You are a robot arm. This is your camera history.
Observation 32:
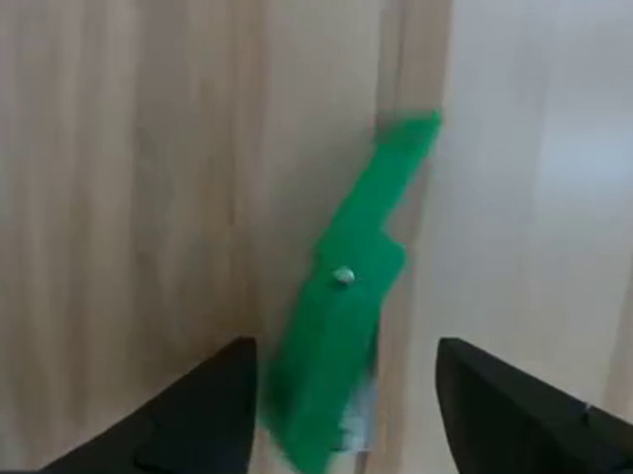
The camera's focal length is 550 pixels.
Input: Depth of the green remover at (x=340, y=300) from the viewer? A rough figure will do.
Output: about 4 inches
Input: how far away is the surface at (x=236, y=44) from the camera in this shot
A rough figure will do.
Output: about 4 inches
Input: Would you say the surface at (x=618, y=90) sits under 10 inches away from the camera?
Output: yes
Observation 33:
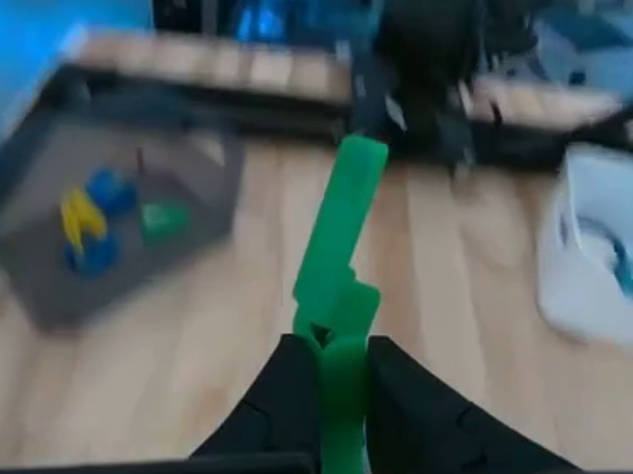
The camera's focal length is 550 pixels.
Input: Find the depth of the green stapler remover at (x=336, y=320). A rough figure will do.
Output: about 4 inches
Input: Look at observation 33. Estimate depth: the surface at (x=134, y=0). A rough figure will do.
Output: about 103 inches
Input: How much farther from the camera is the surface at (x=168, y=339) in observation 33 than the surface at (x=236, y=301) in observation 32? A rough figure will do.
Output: 11 inches
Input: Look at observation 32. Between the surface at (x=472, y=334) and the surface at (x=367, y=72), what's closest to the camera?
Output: the surface at (x=367, y=72)
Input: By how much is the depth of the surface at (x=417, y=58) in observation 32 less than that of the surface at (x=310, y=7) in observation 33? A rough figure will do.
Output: 94 inches
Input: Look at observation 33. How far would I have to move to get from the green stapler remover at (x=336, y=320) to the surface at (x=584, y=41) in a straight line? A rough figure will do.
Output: about 126 inches
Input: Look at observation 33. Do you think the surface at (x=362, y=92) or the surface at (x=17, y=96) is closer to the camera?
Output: the surface at (x=362, y=92)
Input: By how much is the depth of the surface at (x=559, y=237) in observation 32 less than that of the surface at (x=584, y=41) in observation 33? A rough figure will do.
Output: 106 inches
